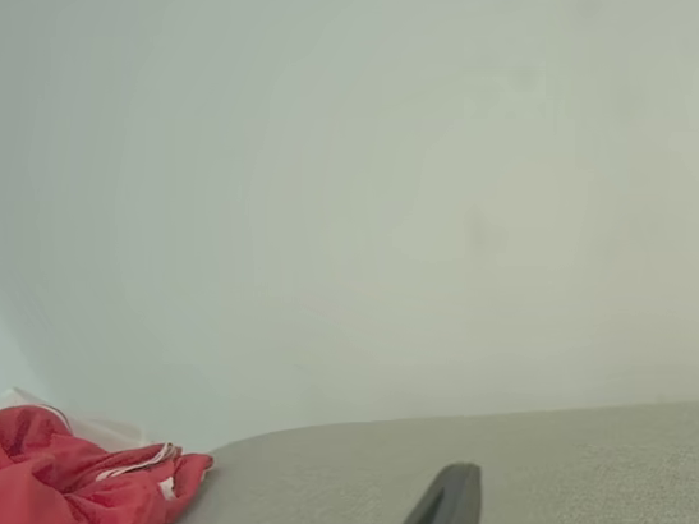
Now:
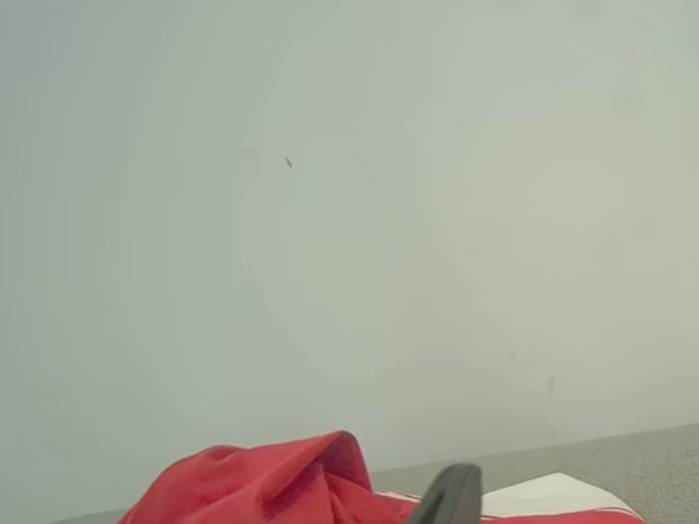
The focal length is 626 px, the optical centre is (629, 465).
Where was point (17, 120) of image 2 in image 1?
[274, 33]
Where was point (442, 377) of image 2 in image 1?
[663, 311]
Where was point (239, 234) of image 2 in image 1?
[474, 151]
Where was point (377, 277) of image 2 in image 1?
[608, 200]
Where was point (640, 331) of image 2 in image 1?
out of view
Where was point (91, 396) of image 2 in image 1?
[327, 313]
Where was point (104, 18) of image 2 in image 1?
out of view
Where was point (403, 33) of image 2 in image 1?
out of view
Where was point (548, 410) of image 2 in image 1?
out of view
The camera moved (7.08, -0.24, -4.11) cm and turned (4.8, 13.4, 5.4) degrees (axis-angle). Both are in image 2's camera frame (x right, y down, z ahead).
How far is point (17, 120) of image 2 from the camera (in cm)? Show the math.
Match in image 1: (274, 33)
Lens distortion: too large to triangulate
Estimated depth ≈ 55.0 cm
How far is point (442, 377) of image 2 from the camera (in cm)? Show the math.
Match in image 1: (663, 311)
Lens distortion: small
With the camera's turn undone = (663, 311) rotated by (-4.8, -13.4, -5.4) degrees = (504, 368)
Parallax in x = 504 - 442 = 62 px
Pixels from centre = 504 - 629 = -125 px
Depth = (focal length · move right - pixels from centre · move ahead) / parallax = (626 · 7.08 - (-125) · (-4.11)) / 62 = (4432.08 - 513.75) / 62 = 3918.33 / 62 = 63.2 cm
